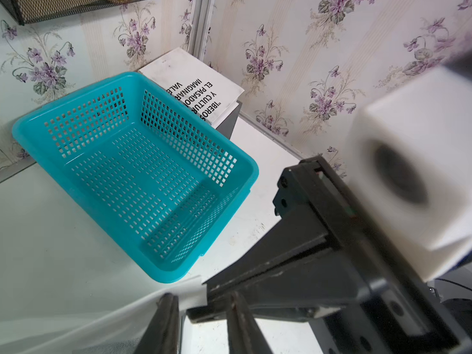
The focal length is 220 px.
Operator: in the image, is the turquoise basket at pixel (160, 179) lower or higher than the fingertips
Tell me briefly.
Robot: In the image, the turquoise basket at pixel (160, 179) appears higher than the fingertips.
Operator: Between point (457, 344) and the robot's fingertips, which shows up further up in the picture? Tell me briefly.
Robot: The robot's fingertips are further up in the picture.
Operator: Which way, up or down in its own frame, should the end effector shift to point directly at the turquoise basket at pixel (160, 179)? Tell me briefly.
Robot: Move down.
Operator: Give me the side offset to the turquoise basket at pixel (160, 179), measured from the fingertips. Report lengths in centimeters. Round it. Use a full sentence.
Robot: The lateral shift required before the jaws line up with the turquoise basket at pixel (160, 179) is 9 centimeters to the left.
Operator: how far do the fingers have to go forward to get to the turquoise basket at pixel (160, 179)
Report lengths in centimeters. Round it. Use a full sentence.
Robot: Along the gripper's pointing direction, the turquoise basket at pixel (160, 179) lies ahead of the fingertips by 35 centimeters.
